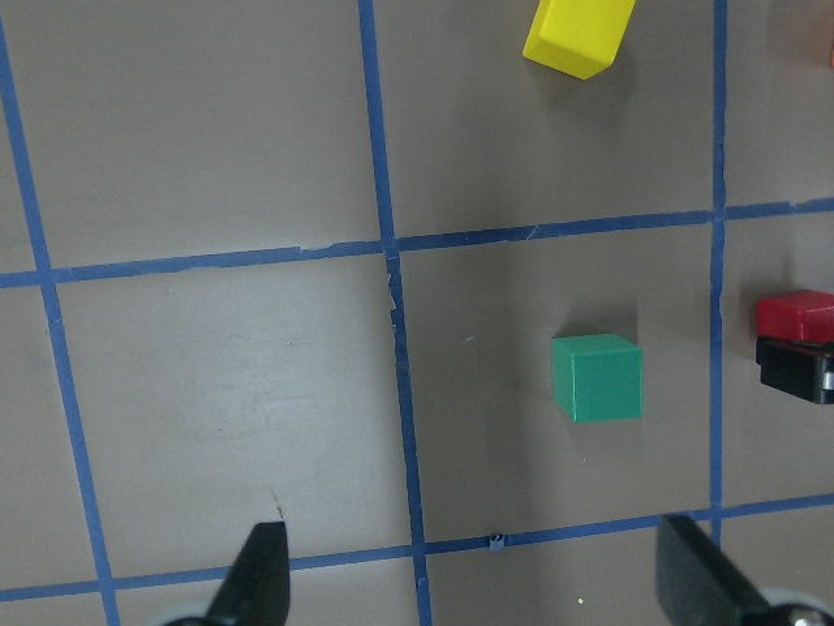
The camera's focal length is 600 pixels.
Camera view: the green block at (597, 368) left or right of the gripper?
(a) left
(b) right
b

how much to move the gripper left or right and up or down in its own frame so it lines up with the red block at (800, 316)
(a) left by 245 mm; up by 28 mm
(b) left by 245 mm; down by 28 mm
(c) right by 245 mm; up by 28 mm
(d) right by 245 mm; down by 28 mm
c

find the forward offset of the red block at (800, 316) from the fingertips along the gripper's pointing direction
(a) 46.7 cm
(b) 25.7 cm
b

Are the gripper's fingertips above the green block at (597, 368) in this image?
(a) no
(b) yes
a

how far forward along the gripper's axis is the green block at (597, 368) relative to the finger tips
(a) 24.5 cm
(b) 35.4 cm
a

